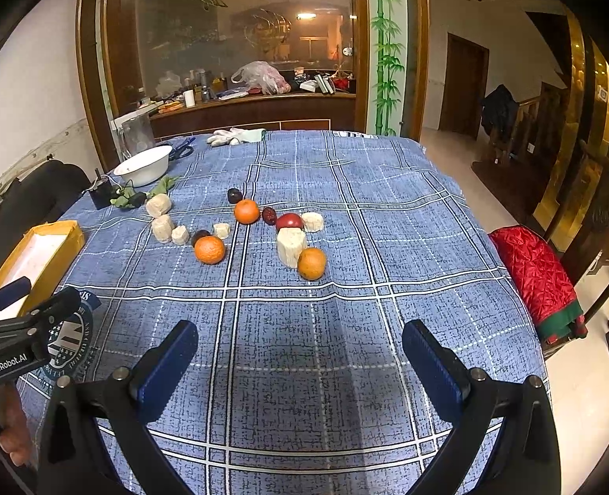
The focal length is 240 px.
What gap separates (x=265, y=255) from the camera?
0.865 feet

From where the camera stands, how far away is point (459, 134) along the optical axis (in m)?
3.225

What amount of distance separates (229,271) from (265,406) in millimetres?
145

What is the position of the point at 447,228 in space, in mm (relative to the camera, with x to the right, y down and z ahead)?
(191, -26, 283)

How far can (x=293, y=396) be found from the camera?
15.1 centimetres

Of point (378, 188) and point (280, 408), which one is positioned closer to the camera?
point (280, 408)

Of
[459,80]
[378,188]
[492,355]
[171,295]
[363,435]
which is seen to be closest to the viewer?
[363,435]

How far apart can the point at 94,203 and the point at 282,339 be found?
1.585ft

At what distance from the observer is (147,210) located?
1.050 feet

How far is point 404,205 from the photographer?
1.099 feet

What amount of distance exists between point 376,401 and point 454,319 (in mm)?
106

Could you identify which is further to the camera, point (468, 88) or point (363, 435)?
point (468, 88)

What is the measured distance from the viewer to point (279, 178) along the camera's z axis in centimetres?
40.3

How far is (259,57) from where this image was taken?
776mm

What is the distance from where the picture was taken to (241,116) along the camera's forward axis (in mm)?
815

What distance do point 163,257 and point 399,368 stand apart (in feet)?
0.917

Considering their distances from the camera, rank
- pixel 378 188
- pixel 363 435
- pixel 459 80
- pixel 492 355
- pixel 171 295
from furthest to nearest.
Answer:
pixel 459 80, pixel 378 188, pixel 171 295, pixel 492 355, pixel 363 435

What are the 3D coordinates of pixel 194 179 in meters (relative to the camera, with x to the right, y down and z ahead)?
(-0.208, -0.132, 0.416)

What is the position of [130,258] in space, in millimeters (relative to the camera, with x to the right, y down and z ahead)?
(-229, 14, 260)

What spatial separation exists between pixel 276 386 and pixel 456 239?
26.7cm

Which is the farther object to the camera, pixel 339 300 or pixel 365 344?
pixel 339 300

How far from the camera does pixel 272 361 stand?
0.567 ft

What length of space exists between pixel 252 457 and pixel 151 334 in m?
0.143
